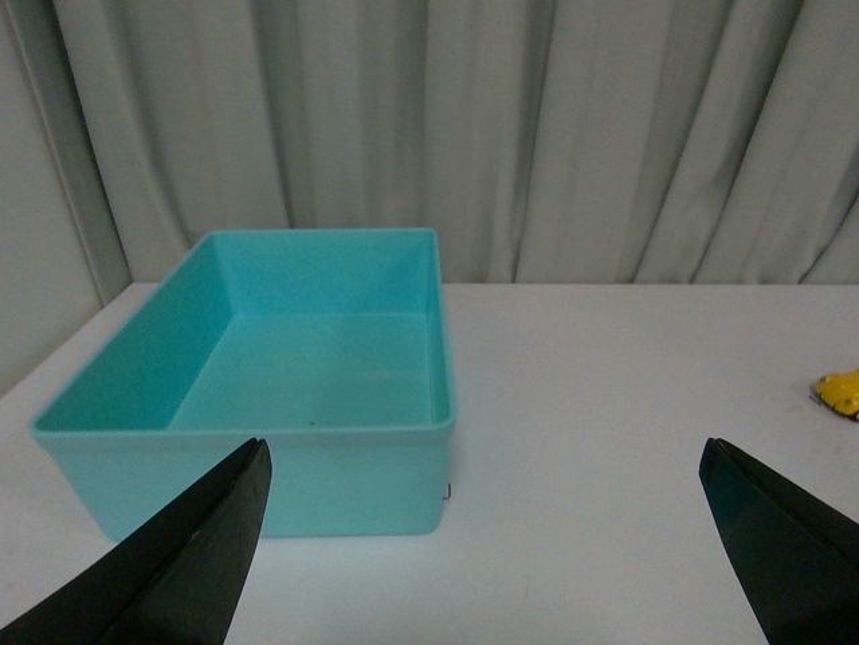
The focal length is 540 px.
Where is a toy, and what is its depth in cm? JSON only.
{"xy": [839, 391], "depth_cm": 49.1}
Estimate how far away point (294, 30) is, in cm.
51.0
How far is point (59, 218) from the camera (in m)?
0.560
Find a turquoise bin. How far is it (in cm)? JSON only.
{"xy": [317, 337], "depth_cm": 59.6}
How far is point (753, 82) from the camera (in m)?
0.546
